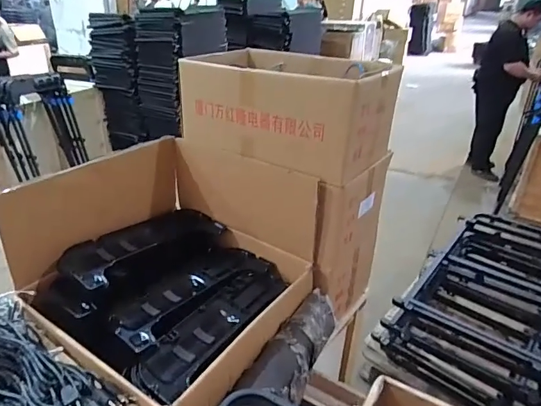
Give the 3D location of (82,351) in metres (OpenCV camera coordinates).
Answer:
(-0.397, 0.313, 0.849)

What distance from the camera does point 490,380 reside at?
5.560 feet

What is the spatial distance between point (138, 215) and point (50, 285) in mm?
355

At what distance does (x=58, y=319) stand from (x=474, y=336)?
1535 millimetres

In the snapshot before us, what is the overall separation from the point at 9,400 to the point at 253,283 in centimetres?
61.7

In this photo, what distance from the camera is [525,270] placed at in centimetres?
255.3

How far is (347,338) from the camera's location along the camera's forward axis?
5.028 ft

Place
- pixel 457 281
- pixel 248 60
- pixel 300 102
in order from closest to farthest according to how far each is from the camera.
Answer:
pixel 300 102, pixel 248 60, pixel 457 281

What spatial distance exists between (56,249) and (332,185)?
748 millimetres

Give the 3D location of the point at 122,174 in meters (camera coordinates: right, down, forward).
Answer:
(-0.432, -0.083, 1.174)

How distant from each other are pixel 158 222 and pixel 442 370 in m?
1.363

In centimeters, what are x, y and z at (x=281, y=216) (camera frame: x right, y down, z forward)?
(2.8, 3.7, 117.1)

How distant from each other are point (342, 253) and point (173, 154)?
60.6 cm

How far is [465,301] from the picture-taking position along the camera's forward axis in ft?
7.356

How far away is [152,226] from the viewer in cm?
122.0

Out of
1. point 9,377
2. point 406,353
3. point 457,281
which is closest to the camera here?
point 9,377

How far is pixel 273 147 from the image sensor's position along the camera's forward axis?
3.608 ft

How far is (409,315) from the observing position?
6.122 ft

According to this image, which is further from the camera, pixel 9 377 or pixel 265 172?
pixel 265 172

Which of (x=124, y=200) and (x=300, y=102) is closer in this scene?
(x=300, y=102)

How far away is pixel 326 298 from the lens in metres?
1.155

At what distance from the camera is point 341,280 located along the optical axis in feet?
4.081

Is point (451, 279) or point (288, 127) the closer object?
point (288, 127)
